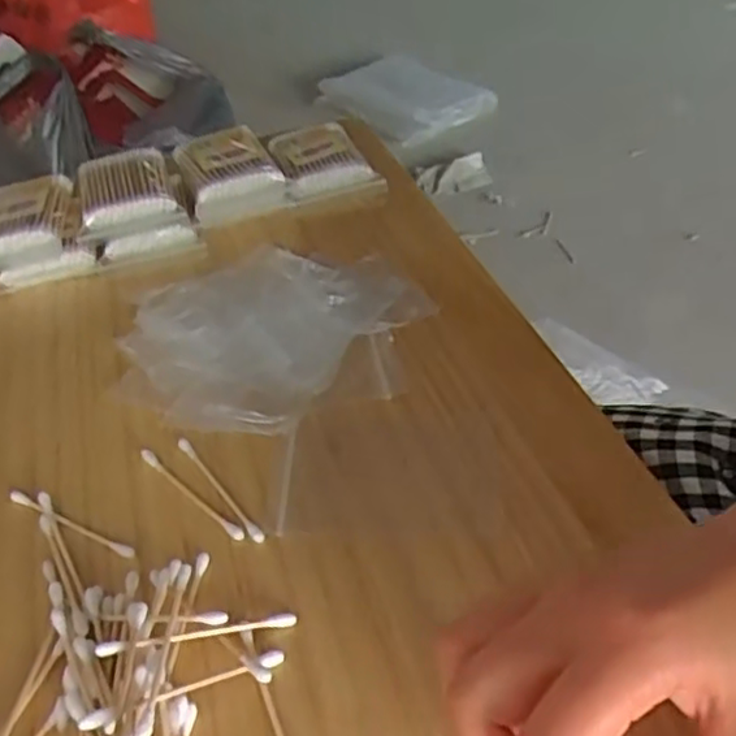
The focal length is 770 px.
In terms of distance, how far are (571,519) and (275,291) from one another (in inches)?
8.46

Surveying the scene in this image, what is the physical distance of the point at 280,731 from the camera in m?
0.263

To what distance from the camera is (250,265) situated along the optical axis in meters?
0.474

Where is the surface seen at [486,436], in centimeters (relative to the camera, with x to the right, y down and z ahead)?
(5.6, 3.2, 36.2)

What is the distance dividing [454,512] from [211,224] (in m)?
0.271

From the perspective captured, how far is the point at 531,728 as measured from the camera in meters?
0.205

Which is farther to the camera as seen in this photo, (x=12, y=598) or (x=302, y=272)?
(x=302, y=272)

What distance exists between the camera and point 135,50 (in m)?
1.397

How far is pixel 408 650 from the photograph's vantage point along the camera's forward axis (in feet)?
0.930

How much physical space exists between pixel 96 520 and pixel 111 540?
0.045ft

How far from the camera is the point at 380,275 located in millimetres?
459

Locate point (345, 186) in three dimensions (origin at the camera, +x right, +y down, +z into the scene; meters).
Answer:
(-0.015, -0.124, 0.527)

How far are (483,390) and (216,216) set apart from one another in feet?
0.750

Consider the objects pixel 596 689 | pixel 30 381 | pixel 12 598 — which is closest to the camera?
pixel 596 689

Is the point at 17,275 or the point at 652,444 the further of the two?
the point at 17,275

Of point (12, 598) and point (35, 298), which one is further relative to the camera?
point (35, 298)

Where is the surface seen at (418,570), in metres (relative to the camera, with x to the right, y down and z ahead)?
(0.020, 0.081, 0.310)

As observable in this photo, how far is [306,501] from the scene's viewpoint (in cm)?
33.7

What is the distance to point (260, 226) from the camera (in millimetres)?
512

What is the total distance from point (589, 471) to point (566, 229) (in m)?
1.371

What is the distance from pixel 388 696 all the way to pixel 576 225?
1499mm

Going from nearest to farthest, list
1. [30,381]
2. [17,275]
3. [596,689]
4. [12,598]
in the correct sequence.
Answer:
[596,689]
[12,598]
[30,381]
[17,275]

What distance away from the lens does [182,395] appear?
383 mm
